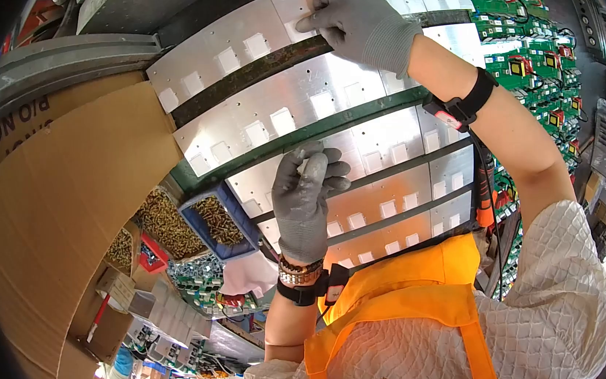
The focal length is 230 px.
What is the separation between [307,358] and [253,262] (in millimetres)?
307

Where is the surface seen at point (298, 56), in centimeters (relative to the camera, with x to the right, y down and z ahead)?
(-0.9, -19.1, 28.4)

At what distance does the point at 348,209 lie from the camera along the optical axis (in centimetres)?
38.4

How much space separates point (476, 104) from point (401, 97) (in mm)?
151

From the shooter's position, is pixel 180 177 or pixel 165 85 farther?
pixel 180 177

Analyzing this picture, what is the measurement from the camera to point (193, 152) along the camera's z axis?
32.3cm

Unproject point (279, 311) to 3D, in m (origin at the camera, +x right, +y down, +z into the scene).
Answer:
(-0.038, 0.186, 0.307)

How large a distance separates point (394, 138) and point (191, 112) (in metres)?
0.324

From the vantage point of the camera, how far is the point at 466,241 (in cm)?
42.5

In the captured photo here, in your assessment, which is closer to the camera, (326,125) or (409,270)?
(326,125)

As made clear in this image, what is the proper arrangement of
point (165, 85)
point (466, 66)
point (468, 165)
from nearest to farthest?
1. point (466, 66)
2. point (165, 85)
3. point (468, 165)

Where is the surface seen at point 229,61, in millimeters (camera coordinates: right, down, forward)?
(-103, -175, 262)

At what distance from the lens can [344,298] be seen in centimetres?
44.9

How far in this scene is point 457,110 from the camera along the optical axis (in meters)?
0.193

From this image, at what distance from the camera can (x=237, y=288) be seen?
47.3 centimetres

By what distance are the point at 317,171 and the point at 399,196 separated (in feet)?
0.663

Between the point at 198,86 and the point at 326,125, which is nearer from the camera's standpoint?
the point at 198,86

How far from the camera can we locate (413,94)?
1.003 feet

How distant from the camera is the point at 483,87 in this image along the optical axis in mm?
155

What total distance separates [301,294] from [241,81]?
320 mm

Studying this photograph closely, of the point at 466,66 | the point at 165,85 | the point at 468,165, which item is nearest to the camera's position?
the point at 466,66

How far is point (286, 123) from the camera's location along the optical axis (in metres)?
0.308

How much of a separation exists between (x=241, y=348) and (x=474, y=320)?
0.991 m
